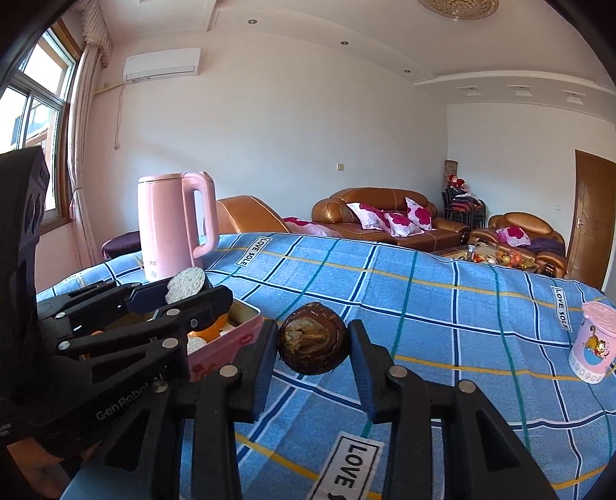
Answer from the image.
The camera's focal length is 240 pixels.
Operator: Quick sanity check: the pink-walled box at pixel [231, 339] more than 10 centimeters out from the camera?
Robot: Yes.
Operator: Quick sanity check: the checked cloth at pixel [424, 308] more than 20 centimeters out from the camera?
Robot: Yes.
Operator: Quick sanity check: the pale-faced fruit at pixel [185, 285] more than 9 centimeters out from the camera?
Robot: Yes.
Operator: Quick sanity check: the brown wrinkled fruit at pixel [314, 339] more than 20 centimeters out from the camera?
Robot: No.
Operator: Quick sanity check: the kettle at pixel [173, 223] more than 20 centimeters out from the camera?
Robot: Yes.
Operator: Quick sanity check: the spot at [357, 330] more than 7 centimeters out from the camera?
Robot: Yes.
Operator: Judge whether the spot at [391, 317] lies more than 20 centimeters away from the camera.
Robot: Yes.
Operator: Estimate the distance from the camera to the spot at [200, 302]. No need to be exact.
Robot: About 13 centimeters.
